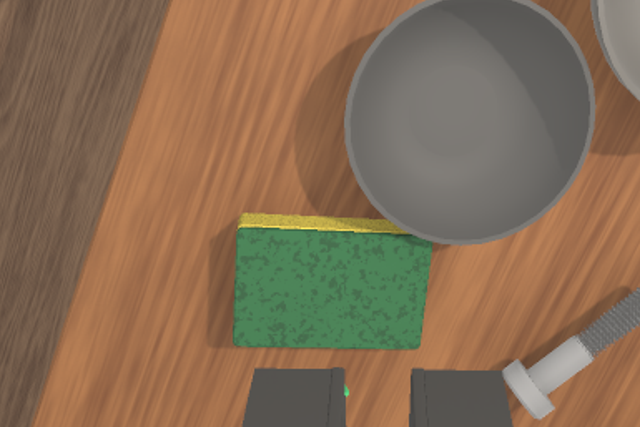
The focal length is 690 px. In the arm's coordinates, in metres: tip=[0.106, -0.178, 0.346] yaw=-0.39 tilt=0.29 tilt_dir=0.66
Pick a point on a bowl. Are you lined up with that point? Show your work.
Bowl: pixel (469, 117)
Where the gripper would land: (306, 122)
Error right in the picture ≈ 0.093 m
Error up in the picture ≈ 0.003 m
Picture right, in the arm's axes = (cos(yaw), sin(yaw)) = (cos(-0.39), sin(-0.39)) = (0.925, -0.380)
Picture up, in the arm's axes = (-sin(yaw), cos(yaw)) = (0.380, 0.925)
Move = error right * picture right + error up * picture up = 0.093 * (0.925, -0.380) + 0.003 * (0.380, 0.925) = (0.087, -0.033) m
Target = tip + move = (0.106, -0.178) + (0.087, -0.033) = (0.193, -0.211) m
Distance to move = sqrt(0.087^2 + (-0.033)^2) = 0.093 m
Lined up (within 0.02 m)? 0.093 >= 0.02, so no
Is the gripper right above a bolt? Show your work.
Bolt: pixel (577, 351)
Where the gripper would land: (306, 122)
Error right in the picture ≈ 0.163 m
Error up in the picture ≈ -0.143 m
Picture right, in the arm's axes = (cos(yaw), sin(yaw)) = (cos(-0.39), sin(-0.39)) = (0.925, -0.380)
Picture up, in the arm's axes = (-sin(yaw), cos(yaw)) = (0.380, 0.925)
Move = error right * picture right + error up * picture up = 0.163 * (0.925, -0.380) + (-0.143) * (0.380, 0.925) = (0.096, -0.194) m
Target = tip + move = (0.106, -0.178) + (0.096, -0.194) = (0.202, -0.372) m
Distance to move = sqrt(0.096^2 + (-0.194)^2) = 0.216 m
Lined up (within 0.02 m)? 0.216 >= 0.02, so no
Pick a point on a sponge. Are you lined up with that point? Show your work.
Sponge: pixel (328, 283)
Where the gripper would land: (306, 122)
Error right in the picture ≈ 0.008 m
Error up in the picture ≈ -0.085 m
Picture right, in the arm's axes = (cos(yaw), sin(yaw)) = (cos(-0.39), sin(-0.39)) = (0.925, -0.380)
Picture up, in the arm's axes = (-sin(yaw), cos(yaw)) = (0.380, 0.925)
Move = error right * picture right + error up * picture up = 0.008 * (0.925, -0.380) + (-0.085) * (0.380, 0.925) = (-0.025, -0.082) m
Target = tip + move = (0.106, -0.178) + (-0.025, -0.082) = (0.081, -0.260) m
Distance to move = sqrt((-0.025)^2 + (-0.082)^2) = 0.086 m
Lined up (within 0.02 m)? 0.086 >= 0.02, so no
